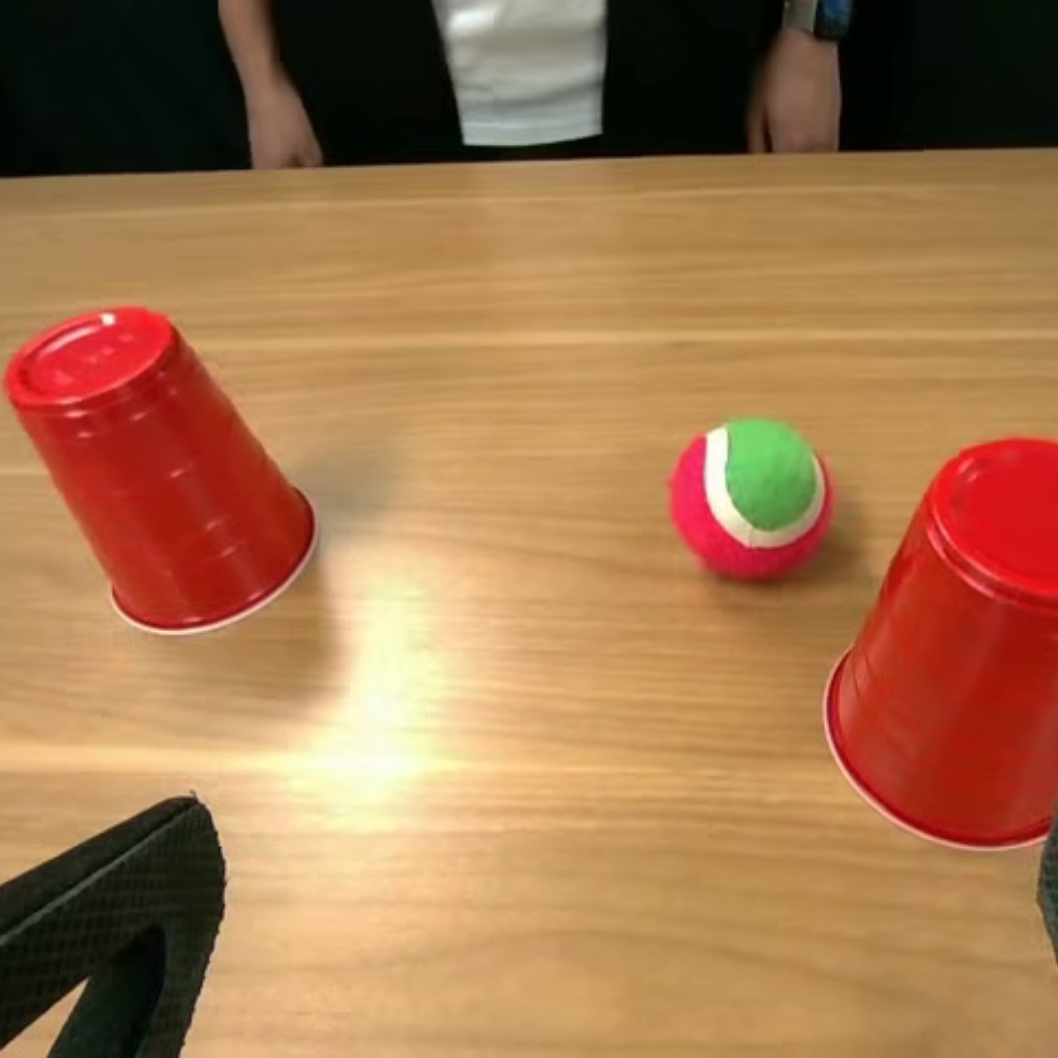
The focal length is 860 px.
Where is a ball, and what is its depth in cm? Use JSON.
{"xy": [752, 490], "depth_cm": 32.8}
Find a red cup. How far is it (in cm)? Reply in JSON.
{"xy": [977, 677], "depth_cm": 24.2}
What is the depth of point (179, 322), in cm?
54.5
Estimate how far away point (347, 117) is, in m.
0.705
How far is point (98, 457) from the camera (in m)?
0.315
